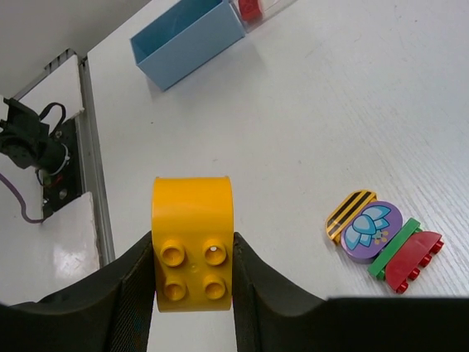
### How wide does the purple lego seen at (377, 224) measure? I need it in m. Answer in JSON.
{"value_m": 0.036}

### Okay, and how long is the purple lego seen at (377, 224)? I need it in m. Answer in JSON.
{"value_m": 0.064}

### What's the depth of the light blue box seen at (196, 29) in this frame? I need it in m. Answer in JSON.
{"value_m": 0.483}

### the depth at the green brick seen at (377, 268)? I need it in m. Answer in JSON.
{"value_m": 0.297}

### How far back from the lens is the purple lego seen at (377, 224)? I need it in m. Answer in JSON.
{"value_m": 0.308}

